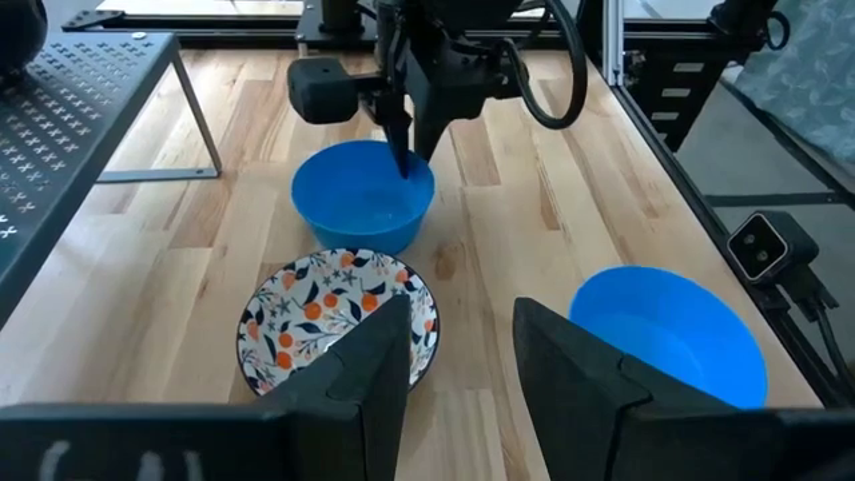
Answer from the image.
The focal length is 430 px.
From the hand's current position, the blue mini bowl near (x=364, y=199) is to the left.
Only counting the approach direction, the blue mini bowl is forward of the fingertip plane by 30.6 cm.
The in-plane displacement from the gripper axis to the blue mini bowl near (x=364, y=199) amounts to 7.5 cm to the left and 4.6 cm down.
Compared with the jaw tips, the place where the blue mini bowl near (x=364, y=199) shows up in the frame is higher.
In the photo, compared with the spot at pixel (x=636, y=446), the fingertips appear higher.
